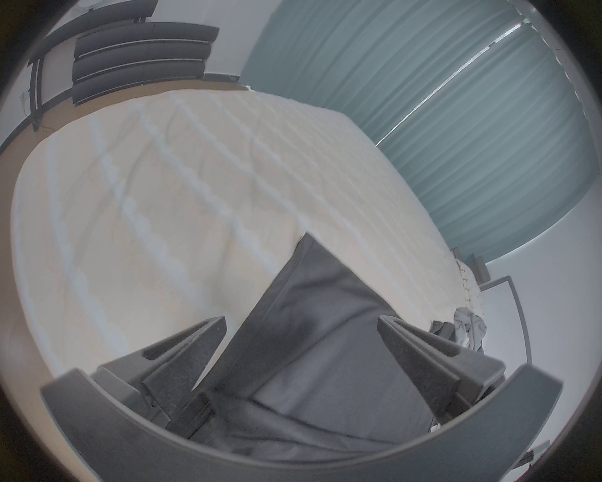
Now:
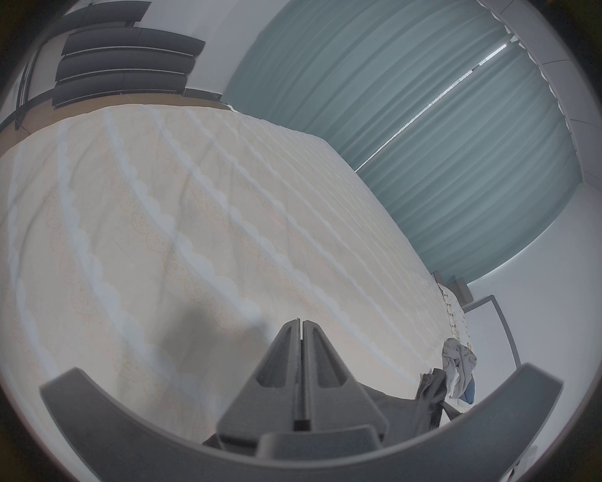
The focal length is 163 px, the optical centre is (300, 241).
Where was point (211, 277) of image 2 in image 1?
[277, 199]
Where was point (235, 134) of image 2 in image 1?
[273, 112]
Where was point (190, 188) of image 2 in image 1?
[254, 149]
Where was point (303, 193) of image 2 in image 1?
[330, 158]
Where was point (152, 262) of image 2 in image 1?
[241, 187]
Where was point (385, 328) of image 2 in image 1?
[398, 266]
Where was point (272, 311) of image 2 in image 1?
[315, 225]
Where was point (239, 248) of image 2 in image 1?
[292, 186]
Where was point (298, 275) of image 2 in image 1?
[330, 209]
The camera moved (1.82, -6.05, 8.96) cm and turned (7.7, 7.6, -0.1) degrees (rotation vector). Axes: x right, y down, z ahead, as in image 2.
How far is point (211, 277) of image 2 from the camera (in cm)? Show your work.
Match in image 1: (277, 199)
Lens distortion: too large to triangulate
Depth ≈ 13.1 cm
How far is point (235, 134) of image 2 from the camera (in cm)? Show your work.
Match in image 1: (273, 112)
Lens distortion: too large to triangulate
Depth ≈ 29.2 cm
